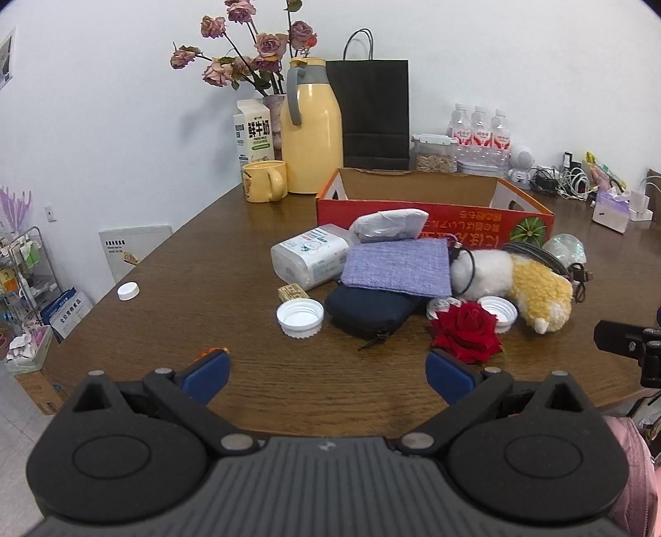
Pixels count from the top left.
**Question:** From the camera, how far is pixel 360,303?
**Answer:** 26.2cm

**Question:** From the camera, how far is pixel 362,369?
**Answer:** 23.4cm

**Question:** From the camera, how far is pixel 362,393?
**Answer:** 21.5cm

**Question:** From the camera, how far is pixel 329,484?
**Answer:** 4.7cm

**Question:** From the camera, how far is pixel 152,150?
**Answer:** 90.1cm

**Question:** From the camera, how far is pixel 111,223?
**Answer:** 106.2cm

